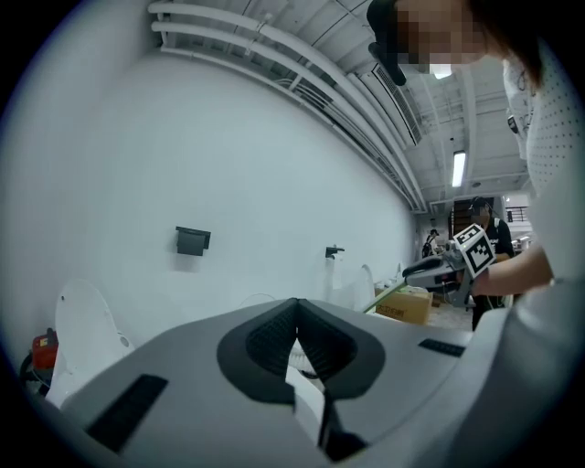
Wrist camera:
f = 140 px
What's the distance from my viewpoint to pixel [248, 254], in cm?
84.9 centimetres
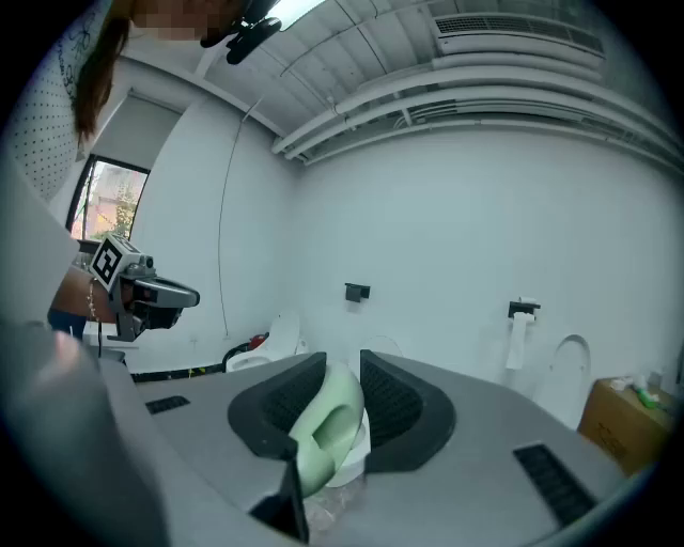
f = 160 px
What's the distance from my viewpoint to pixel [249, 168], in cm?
138.0 centimetres
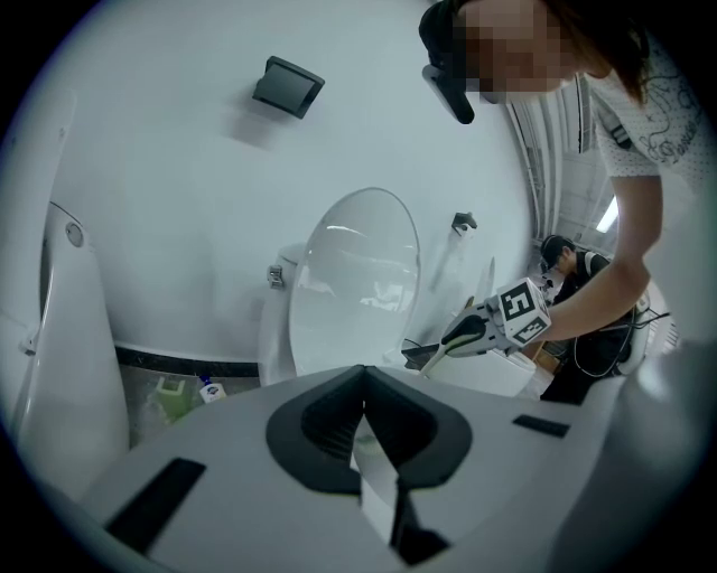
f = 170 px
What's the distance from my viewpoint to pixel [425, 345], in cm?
137.7 centimetres
